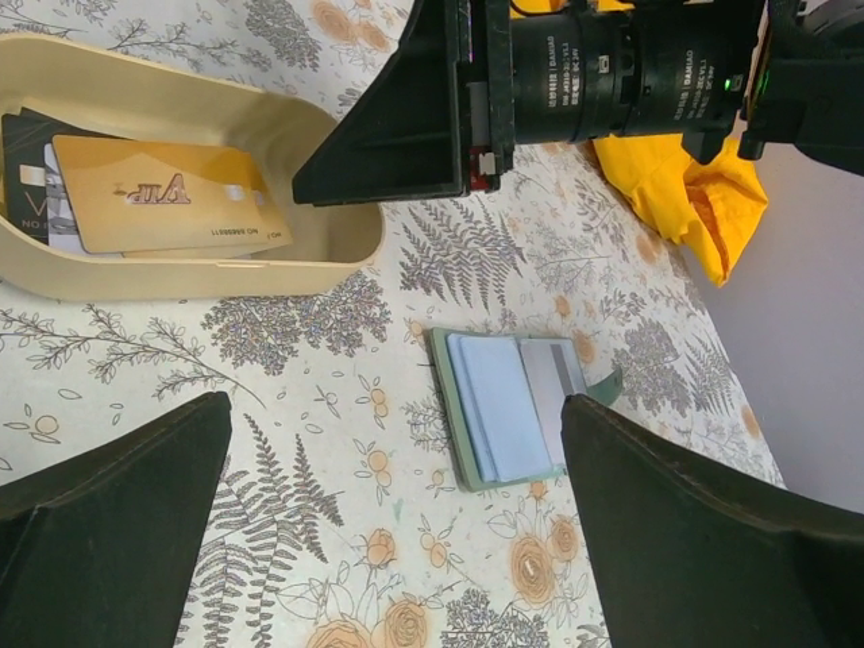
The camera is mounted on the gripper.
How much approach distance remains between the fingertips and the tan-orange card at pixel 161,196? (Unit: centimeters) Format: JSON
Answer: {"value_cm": 13}
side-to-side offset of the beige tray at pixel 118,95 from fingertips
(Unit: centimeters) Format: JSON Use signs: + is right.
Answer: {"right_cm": -13}
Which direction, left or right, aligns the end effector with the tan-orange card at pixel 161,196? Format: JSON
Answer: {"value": "left"}
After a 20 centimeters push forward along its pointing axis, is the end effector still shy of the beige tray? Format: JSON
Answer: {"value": false}
